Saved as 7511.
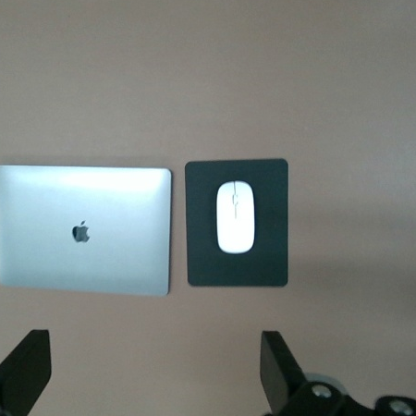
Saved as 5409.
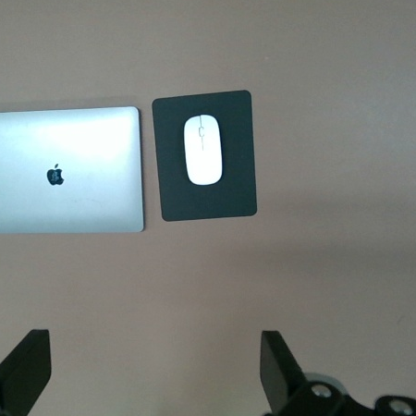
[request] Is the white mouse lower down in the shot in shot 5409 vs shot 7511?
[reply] No.
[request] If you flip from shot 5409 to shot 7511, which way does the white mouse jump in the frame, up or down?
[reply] Down.
